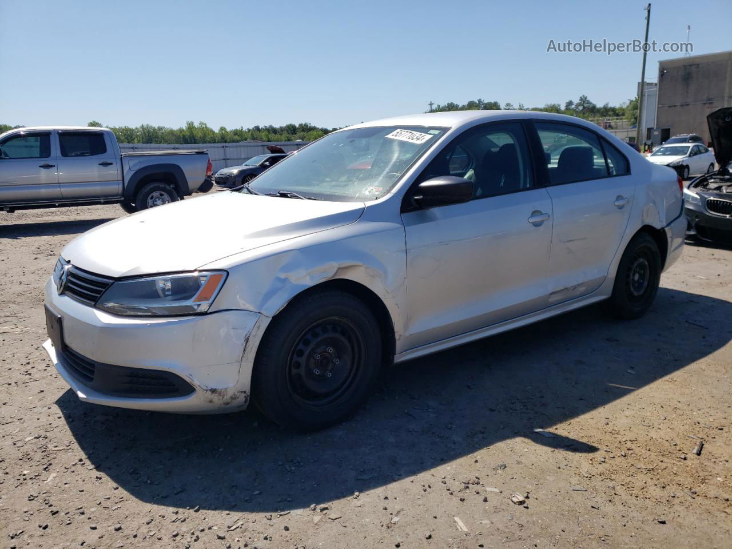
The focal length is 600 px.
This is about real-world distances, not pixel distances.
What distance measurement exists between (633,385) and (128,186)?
36.9 feet

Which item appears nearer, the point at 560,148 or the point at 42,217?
the point at 560,148

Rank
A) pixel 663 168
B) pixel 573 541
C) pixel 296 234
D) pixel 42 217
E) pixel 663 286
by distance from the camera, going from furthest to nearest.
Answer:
pixel 42 217
pixel 663 286
pixel 663 168
pixel 296 234
pixel 573 541

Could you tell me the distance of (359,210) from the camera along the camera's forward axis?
11.3 feet

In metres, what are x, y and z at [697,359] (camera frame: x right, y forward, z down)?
(2.43, 4.41, 0.63)

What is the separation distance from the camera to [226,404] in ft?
9.80

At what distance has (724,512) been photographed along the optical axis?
2.62 m

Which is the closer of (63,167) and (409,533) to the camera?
(409,533)

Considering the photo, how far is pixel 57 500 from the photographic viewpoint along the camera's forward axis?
108 inches

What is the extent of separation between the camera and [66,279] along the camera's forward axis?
10.8ft

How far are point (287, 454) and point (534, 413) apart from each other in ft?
4.89

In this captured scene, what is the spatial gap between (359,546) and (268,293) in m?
1.24

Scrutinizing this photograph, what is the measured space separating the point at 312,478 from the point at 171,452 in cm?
81

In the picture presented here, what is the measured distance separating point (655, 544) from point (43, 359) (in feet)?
13.5

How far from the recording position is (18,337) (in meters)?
4.99

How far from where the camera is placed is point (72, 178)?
40.1 feet

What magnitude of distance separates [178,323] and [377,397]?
4.81 feet

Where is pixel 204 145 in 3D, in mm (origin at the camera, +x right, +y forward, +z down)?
(-10308, 38438, -8228)

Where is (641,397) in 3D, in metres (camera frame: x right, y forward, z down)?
(1.73, 3.78, 0.77)

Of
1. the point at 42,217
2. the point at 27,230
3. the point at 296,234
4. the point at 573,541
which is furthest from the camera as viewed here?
the point at 42,217

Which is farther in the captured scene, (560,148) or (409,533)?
(560,148)

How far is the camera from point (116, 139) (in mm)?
12805

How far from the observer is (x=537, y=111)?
454 centimetres
